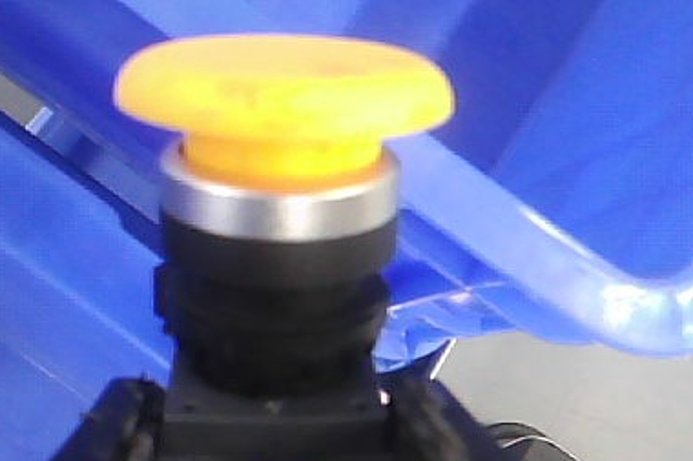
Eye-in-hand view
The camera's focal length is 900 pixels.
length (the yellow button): 0.038 m
